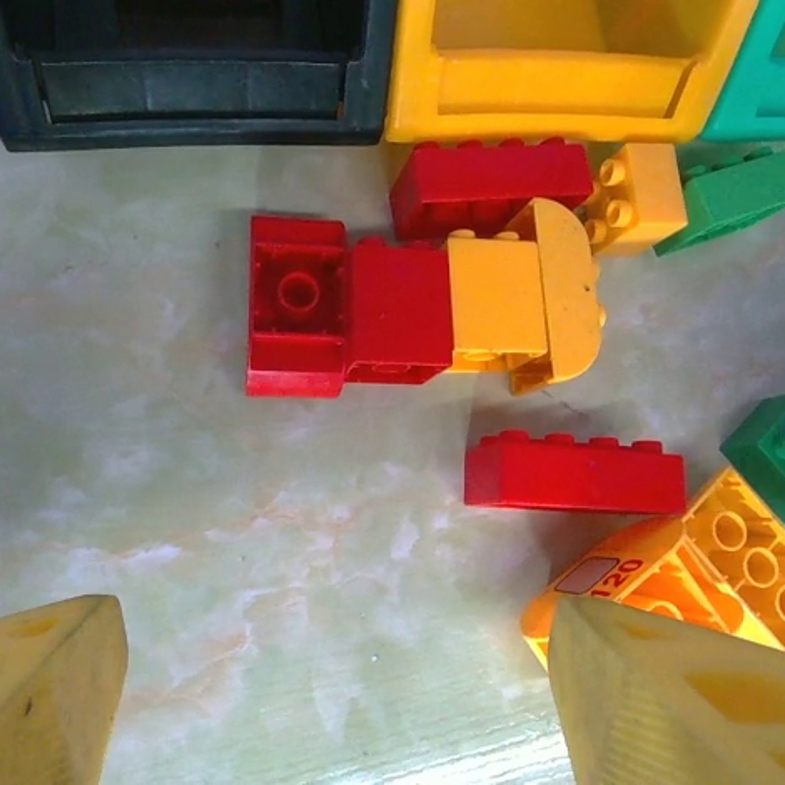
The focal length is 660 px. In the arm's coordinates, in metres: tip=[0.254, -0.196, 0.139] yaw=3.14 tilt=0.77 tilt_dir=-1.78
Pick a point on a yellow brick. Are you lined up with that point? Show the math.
Yellow brick: at (635, 209)
Going straight down, the gripper lands at: (264, 561)
Offset right in the picture ≈ 0.124 m
Offset up in the picture ≈ 0.121 m
Picture right, in the arm's axes = (cos(yaw), sin(yaw)) = (cos(3.14), sin(3.14)) = (-1.000, 0.002)
Picture up, in the arm's axes = (-sin(yaw), cos(yaw)) = (-0.002, -1.000)
Move = offset right × picture right + offset up × picture up = 0.124 × (-1.000, 0.002) + 0.121 × (-0.002, -1.000) = (-0.124, -0.121) m
New position = tip + move = (0.254, -0.196) + (-0.124, -0.121) = (0.130, -0.317) m
Distance to move = √((-0.124)² + (-0.121)²) = 0.173 m
Lined up (within 0.02 m)? 0.173 ≥ 0.02, so no
